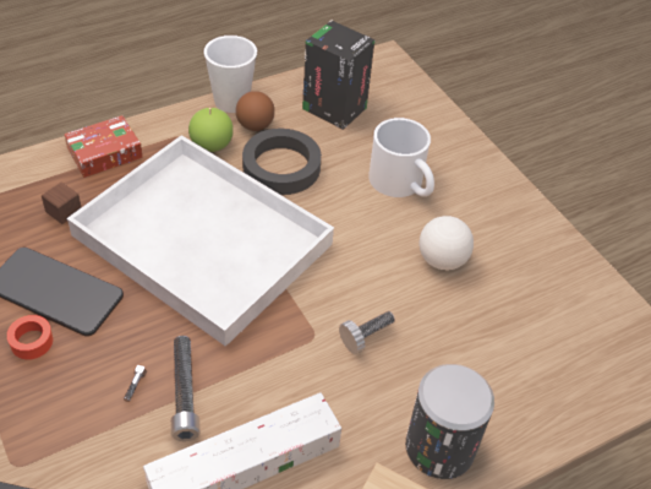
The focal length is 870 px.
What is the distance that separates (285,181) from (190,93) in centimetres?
156.3

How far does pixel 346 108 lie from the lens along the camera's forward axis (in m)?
1.234

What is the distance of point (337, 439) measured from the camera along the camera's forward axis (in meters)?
0.911

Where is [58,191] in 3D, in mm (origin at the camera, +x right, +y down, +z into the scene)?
(-343, -68, 1100)

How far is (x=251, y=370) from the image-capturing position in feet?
3.223

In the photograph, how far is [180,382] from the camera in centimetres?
93.7

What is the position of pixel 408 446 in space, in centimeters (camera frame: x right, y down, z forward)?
(8.6, 21.1, 91.5)

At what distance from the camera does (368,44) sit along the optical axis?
1.194 m

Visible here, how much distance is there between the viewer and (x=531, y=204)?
118.3cm

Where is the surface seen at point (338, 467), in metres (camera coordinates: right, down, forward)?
(0.013, 0.232, 0.912)

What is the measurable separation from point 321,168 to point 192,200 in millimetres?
187

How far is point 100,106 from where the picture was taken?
2563 millimetres

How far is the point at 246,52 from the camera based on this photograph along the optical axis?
1.251 m

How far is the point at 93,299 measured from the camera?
1023mm

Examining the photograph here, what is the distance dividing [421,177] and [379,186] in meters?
0.057
